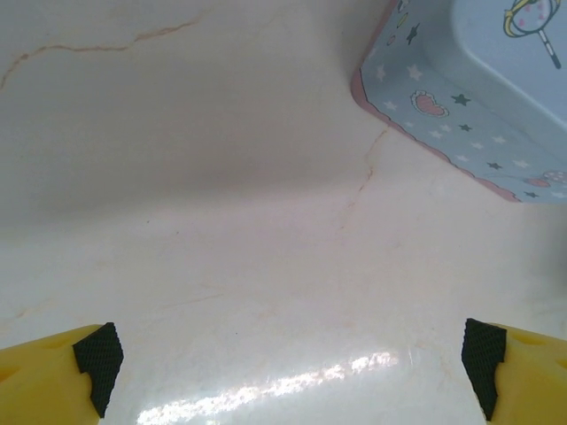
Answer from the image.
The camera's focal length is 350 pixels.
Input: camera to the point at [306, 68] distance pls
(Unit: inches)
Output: 6.5 inches
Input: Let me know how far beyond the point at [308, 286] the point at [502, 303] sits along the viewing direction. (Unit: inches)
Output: 1.1 inches
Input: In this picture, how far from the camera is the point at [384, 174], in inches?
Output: 7.0 inches
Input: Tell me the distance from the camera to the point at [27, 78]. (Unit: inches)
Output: 5.5 inches
